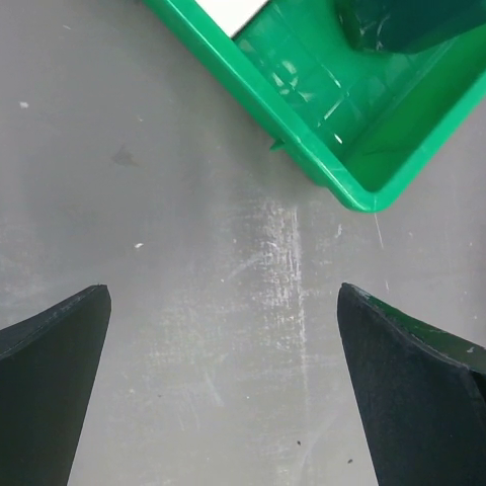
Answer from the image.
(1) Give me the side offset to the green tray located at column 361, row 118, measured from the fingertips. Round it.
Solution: right: 10 centimeters
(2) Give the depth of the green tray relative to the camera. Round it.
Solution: about 27 centimeters
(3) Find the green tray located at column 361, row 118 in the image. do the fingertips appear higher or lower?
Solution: lower
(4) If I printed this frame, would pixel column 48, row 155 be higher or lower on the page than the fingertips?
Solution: higher
